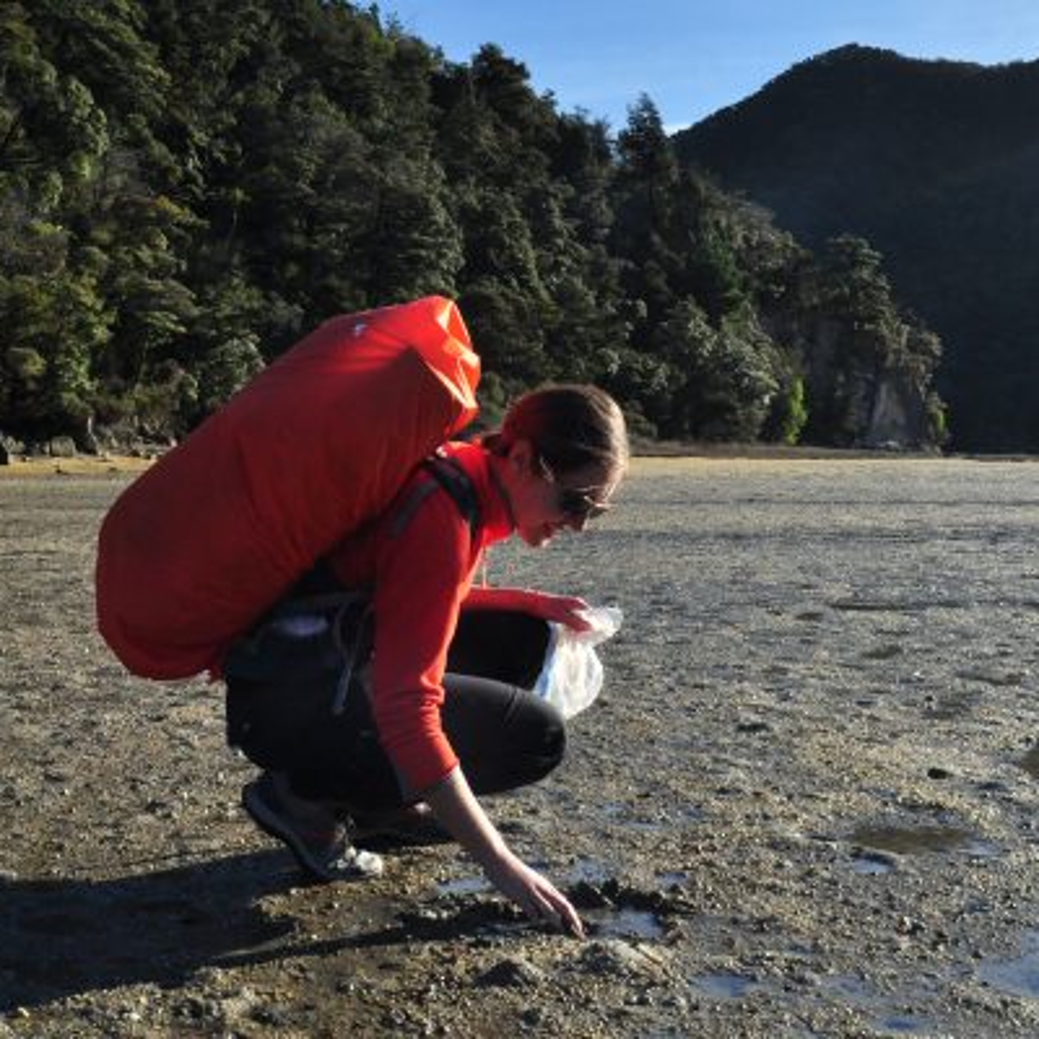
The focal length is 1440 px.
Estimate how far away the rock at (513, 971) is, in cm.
227.7
